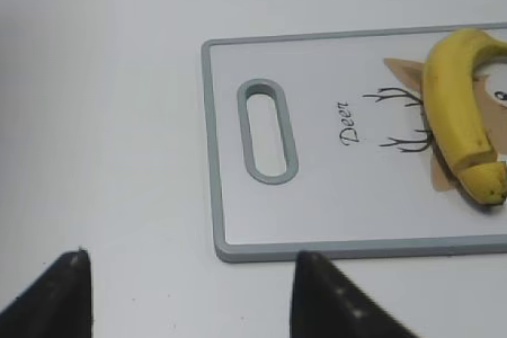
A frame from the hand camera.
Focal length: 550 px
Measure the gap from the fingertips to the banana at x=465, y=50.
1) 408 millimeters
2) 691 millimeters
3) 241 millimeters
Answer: 1) 408 millimeters
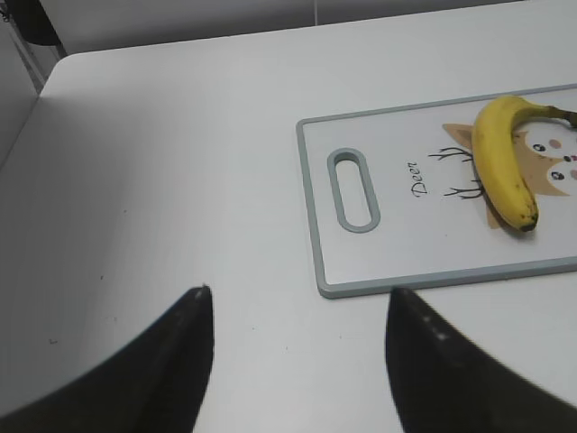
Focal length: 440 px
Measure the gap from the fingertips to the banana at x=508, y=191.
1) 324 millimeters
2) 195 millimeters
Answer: 1) 324 millimeters
